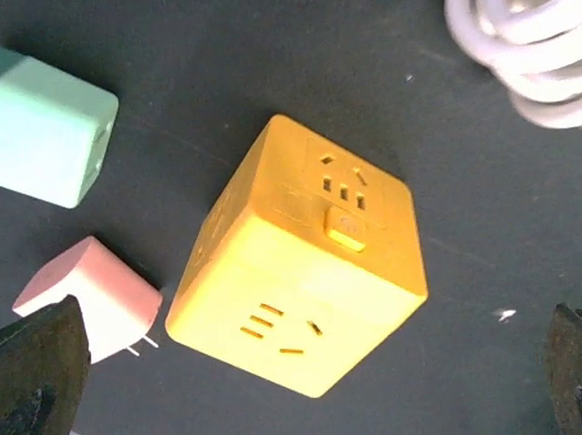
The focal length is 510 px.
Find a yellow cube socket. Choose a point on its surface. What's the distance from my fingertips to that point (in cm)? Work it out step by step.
Where the fingertips would meet: at (316, 335), depth: about 9.6 cm
Yellow cube socket: at (305, 272), depth: about 13.7 cm
Forward = object depth - fingertip depth = 13.7 - 9.6 = 4.1 cm
Right of the fingertips: about -0.3 cm
Down from the fingertips: about -0.3 cm
Straight-line distance = sqrt(forward^2 + right^2 + down^2) = sqrt(4.1^2 + (-0.3)^2 + (-0.3)^2) = 4.1 cm
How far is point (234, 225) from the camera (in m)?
0.135
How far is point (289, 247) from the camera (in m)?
0.132
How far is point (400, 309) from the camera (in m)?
0.143
